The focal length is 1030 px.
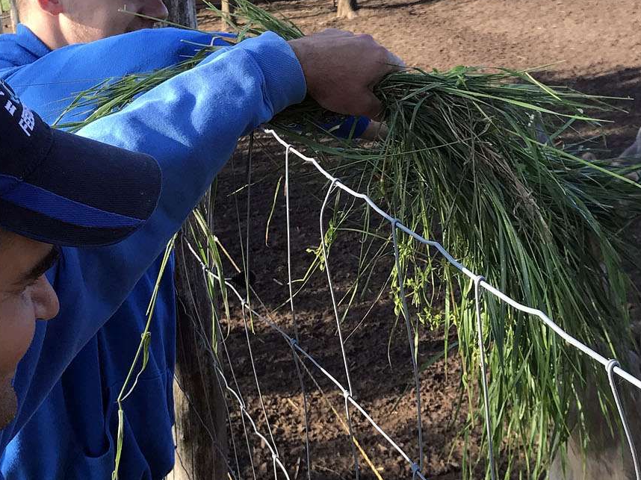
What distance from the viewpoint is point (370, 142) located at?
2.56 meters

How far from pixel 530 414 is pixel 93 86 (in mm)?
1237

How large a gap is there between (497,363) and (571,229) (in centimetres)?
39

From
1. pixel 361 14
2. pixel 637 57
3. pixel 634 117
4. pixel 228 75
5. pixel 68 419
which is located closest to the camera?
pixel 228 75

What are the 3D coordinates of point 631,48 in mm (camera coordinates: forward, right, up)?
(14613, 4477, 2760)

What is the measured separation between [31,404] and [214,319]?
1090mm

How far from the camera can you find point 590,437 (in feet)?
9.78

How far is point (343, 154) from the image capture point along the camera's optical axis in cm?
244

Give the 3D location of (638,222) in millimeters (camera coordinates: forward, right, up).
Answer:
(2611, 822, 45)

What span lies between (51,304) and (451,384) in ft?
15.1

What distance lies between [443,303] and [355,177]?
0.41 meters

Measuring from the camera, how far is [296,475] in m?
5.20

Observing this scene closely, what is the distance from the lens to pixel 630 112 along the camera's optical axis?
35.6 ft

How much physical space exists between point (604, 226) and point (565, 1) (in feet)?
58.3

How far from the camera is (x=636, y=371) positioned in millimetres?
2946

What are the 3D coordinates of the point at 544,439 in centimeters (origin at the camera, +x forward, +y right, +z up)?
(226, 50, -45)

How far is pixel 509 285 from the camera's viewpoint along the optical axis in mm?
2209

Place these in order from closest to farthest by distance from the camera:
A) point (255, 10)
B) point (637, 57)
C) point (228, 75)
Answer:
point (228, 75) → point (255, 10) → point (637, 57)

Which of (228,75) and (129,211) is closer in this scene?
(129,211)

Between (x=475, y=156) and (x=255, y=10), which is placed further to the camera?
(x=255, y=10)

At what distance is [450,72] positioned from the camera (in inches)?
94.6

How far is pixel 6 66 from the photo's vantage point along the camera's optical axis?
2722 mm

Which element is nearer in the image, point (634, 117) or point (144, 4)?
point (144, 4)
